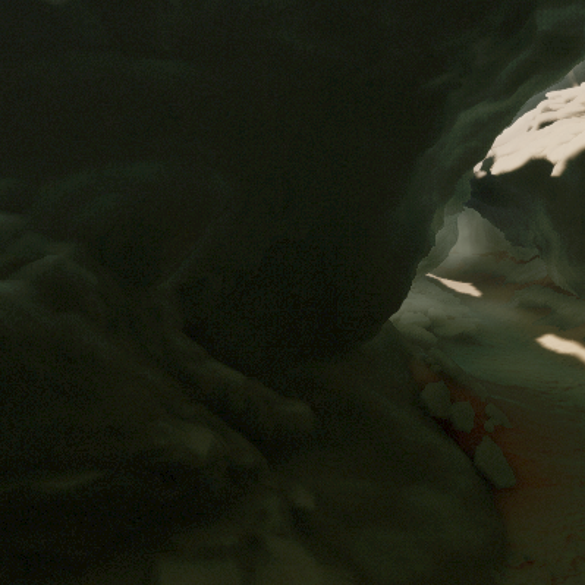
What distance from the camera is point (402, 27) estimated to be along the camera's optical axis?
12490mm

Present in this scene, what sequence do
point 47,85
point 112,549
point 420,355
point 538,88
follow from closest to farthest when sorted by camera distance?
point 112,549 → point 47,85 → point 420,355 → point 538,88

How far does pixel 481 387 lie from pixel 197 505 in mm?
10381

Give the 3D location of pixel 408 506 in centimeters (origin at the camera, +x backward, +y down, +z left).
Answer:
(-1041, 491, -265)

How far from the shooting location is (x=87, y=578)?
7412 mm

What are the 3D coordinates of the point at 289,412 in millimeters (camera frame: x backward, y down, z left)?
(-11072, 2905, 60)

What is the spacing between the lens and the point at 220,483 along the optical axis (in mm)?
8508

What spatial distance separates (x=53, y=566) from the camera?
7.15m

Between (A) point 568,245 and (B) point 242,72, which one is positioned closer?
(B) point 242,72

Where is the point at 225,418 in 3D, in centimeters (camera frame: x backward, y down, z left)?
(-1054, 289, 152)

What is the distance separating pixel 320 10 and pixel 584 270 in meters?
22.5

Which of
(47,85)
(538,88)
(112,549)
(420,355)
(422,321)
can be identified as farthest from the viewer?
(422,321)

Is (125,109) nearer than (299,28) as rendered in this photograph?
Yes

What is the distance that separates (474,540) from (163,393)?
738 centimetres

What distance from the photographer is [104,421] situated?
25.0 ft

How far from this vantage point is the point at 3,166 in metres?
11.9

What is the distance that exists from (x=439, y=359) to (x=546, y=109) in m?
29.6

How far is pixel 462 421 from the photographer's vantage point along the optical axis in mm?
12868

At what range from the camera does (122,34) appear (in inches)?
579

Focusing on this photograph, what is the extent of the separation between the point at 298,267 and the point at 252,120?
4385 millimetres

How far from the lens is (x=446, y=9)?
38.1ft

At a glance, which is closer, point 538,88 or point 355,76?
point 355,76

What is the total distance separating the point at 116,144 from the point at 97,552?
30.6 feet
